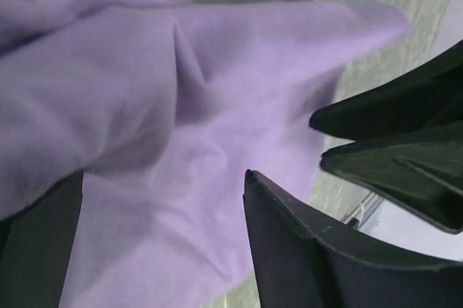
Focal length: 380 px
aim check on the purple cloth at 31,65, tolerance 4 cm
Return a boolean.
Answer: false
